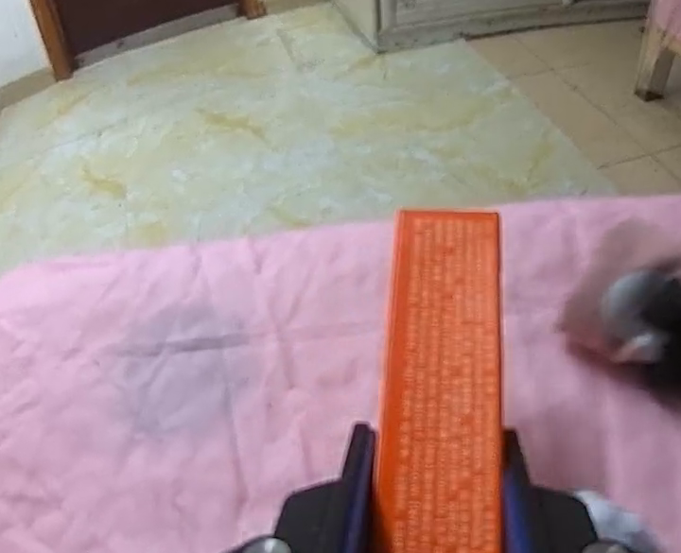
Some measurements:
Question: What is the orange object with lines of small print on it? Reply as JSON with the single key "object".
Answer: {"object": "box"}

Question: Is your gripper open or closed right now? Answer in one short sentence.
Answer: Your gripper is closed around something it is holding.

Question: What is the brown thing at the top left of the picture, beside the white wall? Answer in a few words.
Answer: A door with a wooden frame

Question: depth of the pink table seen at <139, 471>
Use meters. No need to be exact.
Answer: About 0.17 m.

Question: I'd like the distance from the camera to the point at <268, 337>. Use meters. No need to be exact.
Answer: About 0.20 m.

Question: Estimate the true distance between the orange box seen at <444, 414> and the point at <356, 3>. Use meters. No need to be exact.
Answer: About 2.07 m.

